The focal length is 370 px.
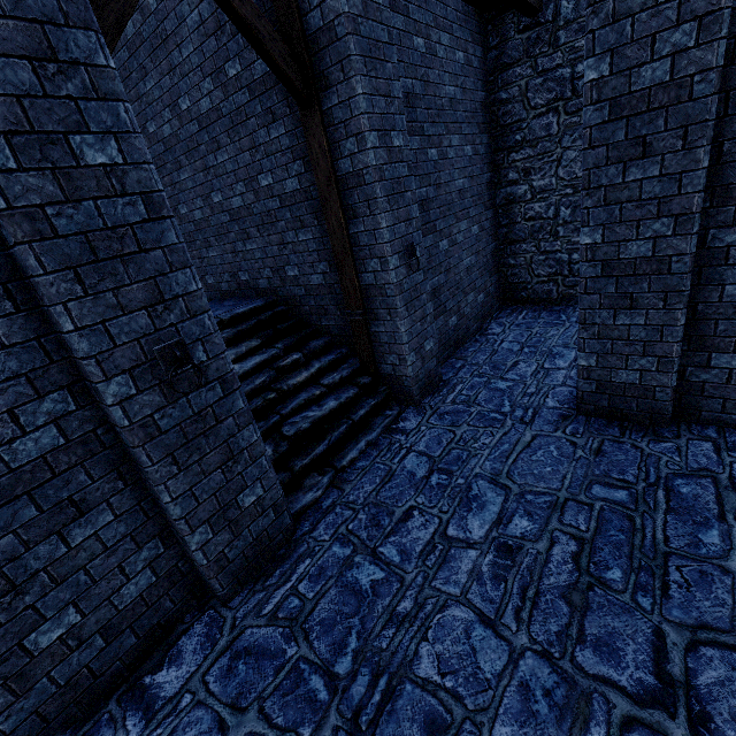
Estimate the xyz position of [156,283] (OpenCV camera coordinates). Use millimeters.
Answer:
(-1587, -636, 2768)

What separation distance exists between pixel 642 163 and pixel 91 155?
4597 millimetres

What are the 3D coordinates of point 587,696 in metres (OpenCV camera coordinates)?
(1.43, 2.14, 2.40)

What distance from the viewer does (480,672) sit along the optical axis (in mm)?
2637

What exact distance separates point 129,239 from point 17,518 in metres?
2.05

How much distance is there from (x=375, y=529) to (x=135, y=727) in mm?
2396

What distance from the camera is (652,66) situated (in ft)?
10.5

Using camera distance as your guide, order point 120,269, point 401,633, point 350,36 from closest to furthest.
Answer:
point 120,269, point 401,633, point 350,36

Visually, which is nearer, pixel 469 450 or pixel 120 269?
pixel 120 269

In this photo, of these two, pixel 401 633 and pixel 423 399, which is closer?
pixel 401 633

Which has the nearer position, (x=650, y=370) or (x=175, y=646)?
(x=175, y=646)

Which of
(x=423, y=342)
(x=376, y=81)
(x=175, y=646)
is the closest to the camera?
(x=175, y=646)

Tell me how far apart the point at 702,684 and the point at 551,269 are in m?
7.91

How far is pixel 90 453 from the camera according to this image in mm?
2791

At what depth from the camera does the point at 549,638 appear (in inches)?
108

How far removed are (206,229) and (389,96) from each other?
466 cm

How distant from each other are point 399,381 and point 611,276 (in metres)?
3.15

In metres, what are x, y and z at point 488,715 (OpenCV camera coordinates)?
(0.79, 2.28, 2.41)

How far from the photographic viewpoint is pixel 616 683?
7.96 feet

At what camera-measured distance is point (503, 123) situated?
25.9ft

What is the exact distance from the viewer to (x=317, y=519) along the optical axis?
428 centimetres

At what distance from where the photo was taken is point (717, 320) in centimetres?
386

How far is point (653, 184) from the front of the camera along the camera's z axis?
11.6ft
